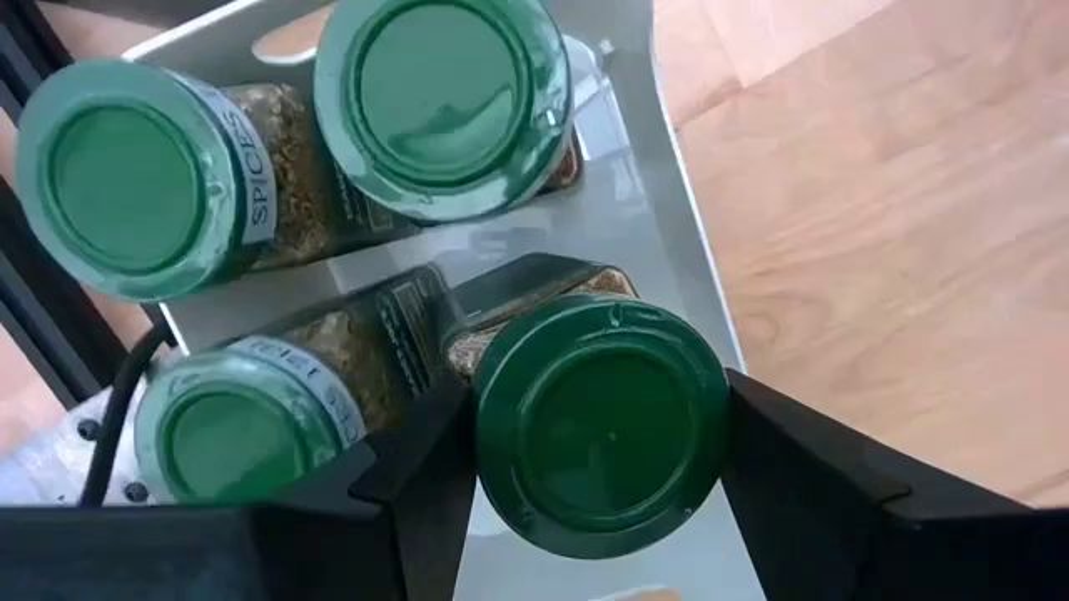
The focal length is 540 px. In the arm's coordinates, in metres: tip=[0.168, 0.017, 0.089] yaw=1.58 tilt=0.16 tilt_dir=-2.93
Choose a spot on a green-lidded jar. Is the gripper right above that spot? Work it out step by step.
Green-lidded jar: pixel (603, 424)
Going straight down, the gripper lands at: (588, 400)
Error right in the image ≈ 0.001 m
Error up in the image ≈ 0.003 m
Image right, in the arm's axes = (cos(yaw), sin(yaw)) = (cos(1.58), sin(1.58)) = (-0.009, 1.000)
Image up, in the arm's axes = (-sin(yaw), cos(yaw)) = (-1.000, -0.009)
Move = error right · image right + error up · image up = 0.001 · (-0.009, 1.000) + 0.003 · (-1.000, -0.009) = (-0.003, 0.001) m
New position = tip + move = (0.168, 0.017) + (-0.003, 0.001) = (0.165, 0.018) m
Length of the move = √((-0.003)² + 0.001²) = 0.003 m
Lined up (within 0.02 m)? 0.003 < 0.02, so yes
